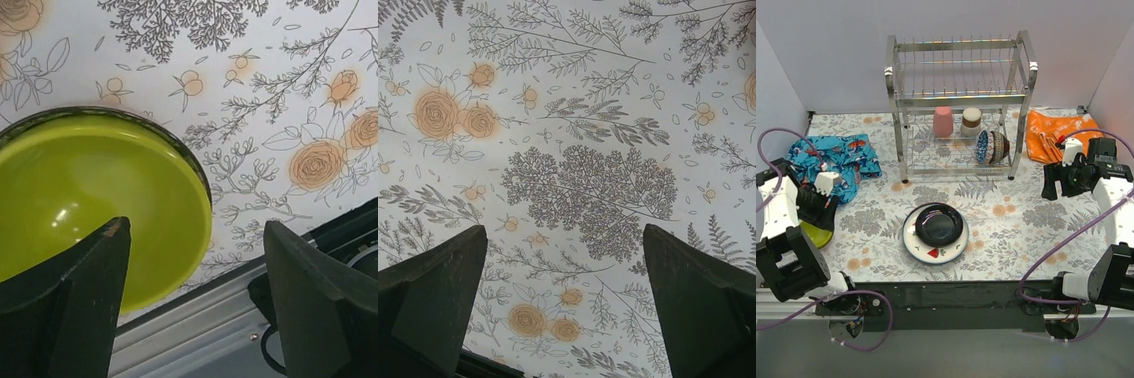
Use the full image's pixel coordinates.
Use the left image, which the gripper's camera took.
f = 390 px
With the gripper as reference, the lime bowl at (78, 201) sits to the left.
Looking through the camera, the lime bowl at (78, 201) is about 21.5 centimeters away.
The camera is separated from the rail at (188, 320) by 34.4 centimeters.
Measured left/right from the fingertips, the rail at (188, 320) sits 0.9 centimeters to the left.
